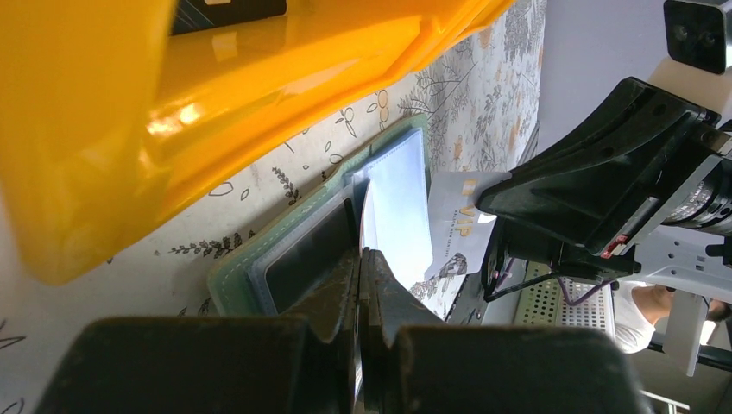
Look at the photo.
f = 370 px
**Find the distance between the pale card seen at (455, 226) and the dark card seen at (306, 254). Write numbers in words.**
Fourteen centimetres.

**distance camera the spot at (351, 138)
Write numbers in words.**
Seventeen centimetres.

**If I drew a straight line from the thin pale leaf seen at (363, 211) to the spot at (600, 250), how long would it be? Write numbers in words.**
Seventeen centimetres.

